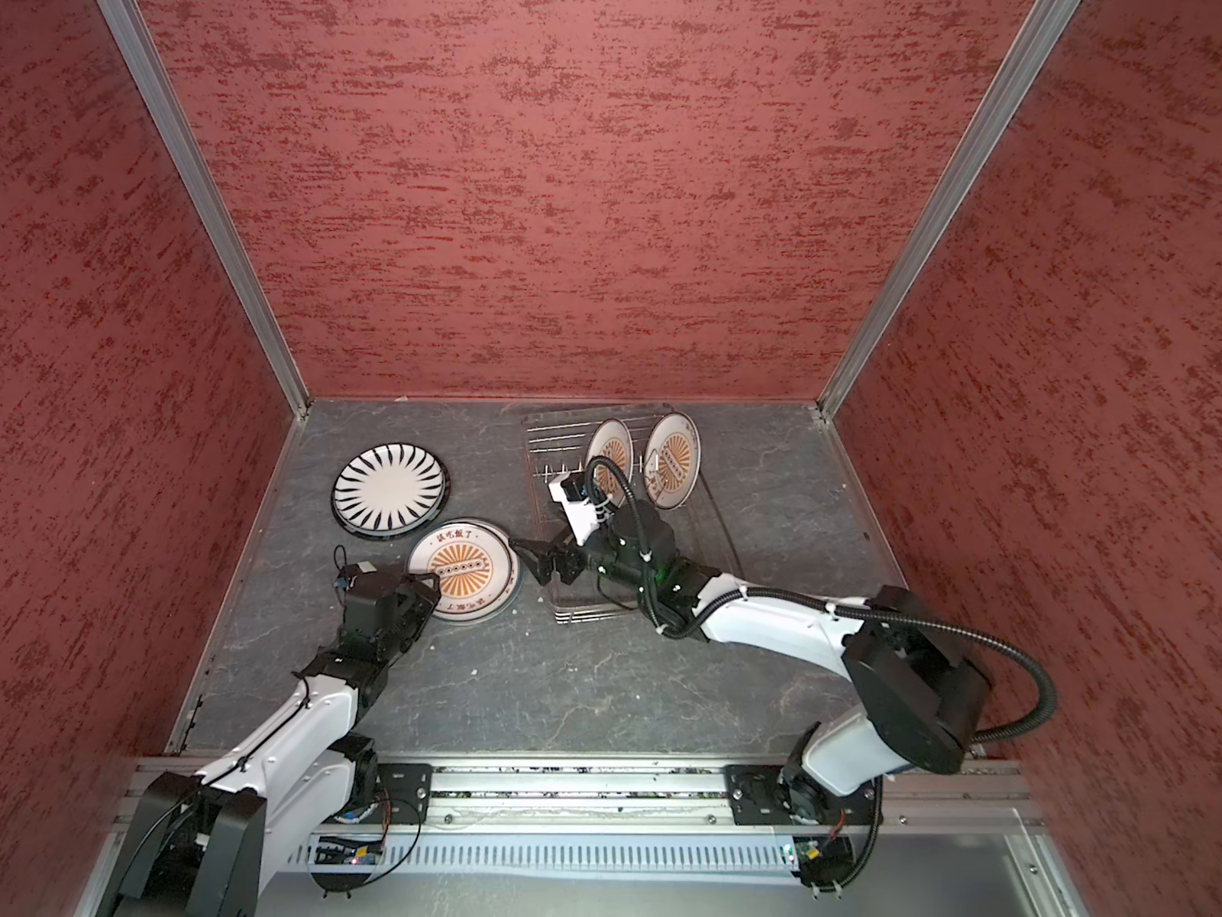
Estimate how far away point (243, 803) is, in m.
0.42
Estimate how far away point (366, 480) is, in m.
1.07
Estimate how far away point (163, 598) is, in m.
0.82
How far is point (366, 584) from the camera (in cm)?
69.4
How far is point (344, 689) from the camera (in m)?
0.60
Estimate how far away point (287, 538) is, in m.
1.02
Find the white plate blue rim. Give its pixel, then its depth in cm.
(673, 452), 103.7 cm
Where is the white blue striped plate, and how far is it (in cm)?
(386, 490), 106.1 cm
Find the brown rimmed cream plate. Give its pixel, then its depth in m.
(383, 500), 1.040 m
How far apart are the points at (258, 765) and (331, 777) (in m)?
0.16
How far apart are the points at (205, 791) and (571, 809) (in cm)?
48.0
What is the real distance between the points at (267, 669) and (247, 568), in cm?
22.8
